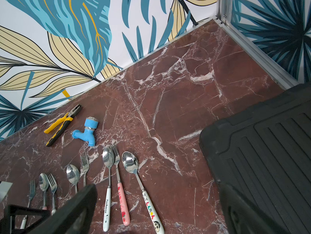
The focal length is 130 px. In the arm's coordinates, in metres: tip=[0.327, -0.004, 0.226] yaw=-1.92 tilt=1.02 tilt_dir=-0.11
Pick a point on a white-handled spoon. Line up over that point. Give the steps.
White-handled spoon: pixel (106, 206)
Going straight down, the gripper lands at: (194, 193)
Gap right in the image ≈ -0.205 m
Gap up in the image ≈ -0.027 m
Image right, in the arm's axes = (cos(yaw), sin(yaw)) = (cos(-1.92), sin(-1.92)) = (-0.342, -0.940)
Image up, in the arm's axes = (-sin(yaw), cos(yaw)) = (0.940, -0.342)
Move = gap right × image right + gap up × image up = -0.205 × (-0.342, -0.940) + (-0.027) × (0.940, -0.342) = (0.045, 0.202) m
New position = tip + move = (0.327, -0.004) + (0.045, 0.202) = (0.372, 0.198) m
Length of the move = √(0.045² + 0.202²) = 0.207 m
Already lined up (within 0.02 m)? 0.207 ≥ 0.02, so no
